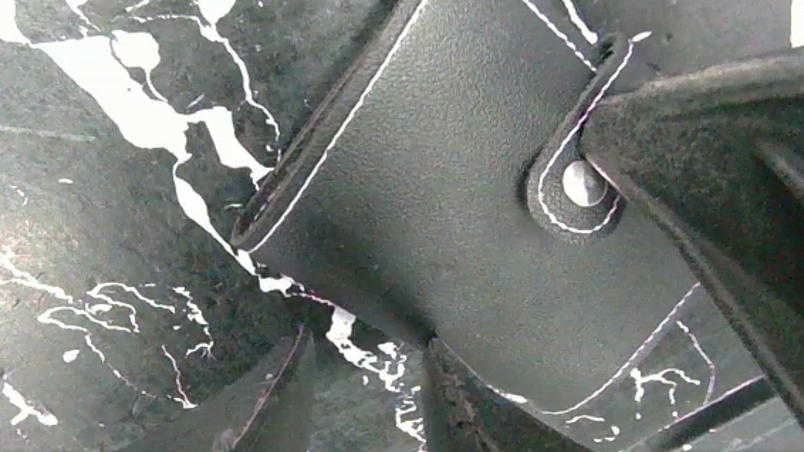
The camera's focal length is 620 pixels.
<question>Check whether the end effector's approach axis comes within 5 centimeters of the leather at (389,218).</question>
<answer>Yes.</answer>
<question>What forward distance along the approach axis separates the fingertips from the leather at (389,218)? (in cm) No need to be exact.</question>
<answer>1</answer>
